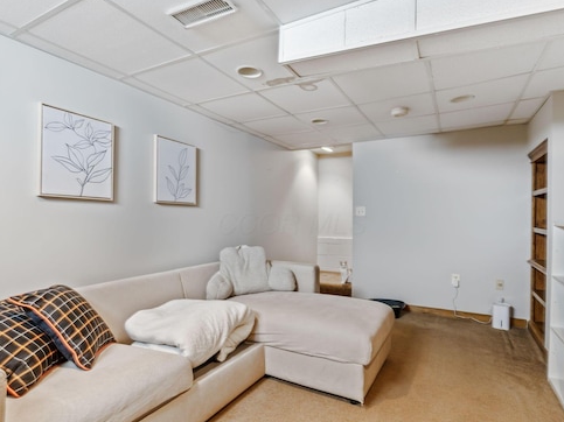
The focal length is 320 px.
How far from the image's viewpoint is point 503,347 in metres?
2.79

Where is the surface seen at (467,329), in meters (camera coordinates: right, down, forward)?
(1.99, 1.27, 3.29)

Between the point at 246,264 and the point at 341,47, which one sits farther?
the point at 246,264

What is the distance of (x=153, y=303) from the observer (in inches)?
92.5

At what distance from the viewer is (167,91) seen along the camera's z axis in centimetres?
273

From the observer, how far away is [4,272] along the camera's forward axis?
6.24 feet

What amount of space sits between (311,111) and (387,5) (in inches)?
63.2

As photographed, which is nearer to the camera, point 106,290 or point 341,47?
point 341,47

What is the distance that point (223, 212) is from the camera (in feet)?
11.7

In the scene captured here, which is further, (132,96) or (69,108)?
(132,96)

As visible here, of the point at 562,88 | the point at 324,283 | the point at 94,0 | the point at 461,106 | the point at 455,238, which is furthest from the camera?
the point at 324,283

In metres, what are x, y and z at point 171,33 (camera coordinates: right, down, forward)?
(-0.63, -1.02, 1.90)

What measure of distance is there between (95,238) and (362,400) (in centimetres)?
214

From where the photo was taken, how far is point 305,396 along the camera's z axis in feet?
6.74

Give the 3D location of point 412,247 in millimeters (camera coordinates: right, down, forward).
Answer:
(1669, 474, 3986)

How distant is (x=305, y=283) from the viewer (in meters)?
3.16

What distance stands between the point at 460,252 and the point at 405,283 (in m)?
0.76

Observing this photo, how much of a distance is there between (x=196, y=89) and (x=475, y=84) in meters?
2.18

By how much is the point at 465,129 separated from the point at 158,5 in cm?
345

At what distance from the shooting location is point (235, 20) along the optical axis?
5.73 feet

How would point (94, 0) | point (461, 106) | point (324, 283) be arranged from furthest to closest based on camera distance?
point (324, 283) → point (461, 106) → point (94, 0)

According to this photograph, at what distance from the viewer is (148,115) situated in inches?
109

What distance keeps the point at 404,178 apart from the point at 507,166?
1.10 metres
